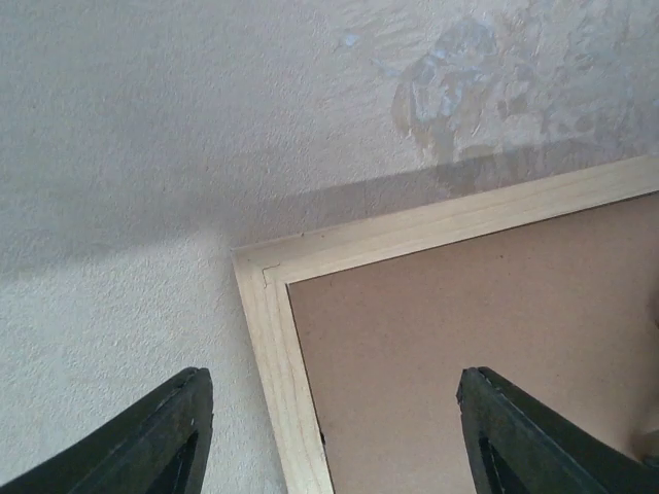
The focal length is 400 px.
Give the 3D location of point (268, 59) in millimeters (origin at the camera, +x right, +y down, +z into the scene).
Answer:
(-23, -68, 145)

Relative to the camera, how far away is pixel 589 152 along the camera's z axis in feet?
0.57

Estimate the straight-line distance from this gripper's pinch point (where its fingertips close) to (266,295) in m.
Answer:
0.05

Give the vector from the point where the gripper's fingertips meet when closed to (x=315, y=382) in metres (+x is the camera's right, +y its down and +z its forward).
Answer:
(-0.007, 0.016, 0.055)

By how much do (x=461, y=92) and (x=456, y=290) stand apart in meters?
0.08

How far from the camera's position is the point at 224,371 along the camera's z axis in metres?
0.15

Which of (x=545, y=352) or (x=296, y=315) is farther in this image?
(x=545, y=352)

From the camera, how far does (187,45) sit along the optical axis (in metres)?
0.14

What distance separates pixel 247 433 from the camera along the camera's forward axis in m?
0.15

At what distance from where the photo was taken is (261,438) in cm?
14.9

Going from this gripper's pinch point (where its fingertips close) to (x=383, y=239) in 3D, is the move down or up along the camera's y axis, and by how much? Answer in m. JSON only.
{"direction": "up", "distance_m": 0.037}

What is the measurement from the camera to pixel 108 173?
0.444ft

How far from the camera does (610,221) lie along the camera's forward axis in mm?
176

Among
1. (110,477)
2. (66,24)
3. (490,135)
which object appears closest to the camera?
(110,477)

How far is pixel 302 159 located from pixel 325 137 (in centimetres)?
1.2

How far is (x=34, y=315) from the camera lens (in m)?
0.13

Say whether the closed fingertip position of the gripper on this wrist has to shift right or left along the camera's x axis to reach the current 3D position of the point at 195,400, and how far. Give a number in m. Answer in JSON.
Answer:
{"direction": "left", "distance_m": 0.030}

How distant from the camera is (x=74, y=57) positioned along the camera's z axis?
0.13m

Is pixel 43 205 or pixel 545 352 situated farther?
pixel 545 352

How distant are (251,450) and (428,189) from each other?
0.12m

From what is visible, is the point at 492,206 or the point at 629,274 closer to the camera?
the point at 492,206

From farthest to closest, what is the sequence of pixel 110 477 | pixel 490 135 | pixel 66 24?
pixel 490 135, pixel 66 24, pixel 110 477

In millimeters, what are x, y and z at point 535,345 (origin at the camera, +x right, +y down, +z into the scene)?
(88, 41, 171)

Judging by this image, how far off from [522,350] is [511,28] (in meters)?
0.13

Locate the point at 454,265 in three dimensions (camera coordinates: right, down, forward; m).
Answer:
(0.049, 0.007, 0.161)

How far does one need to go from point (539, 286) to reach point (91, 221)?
0.574ft
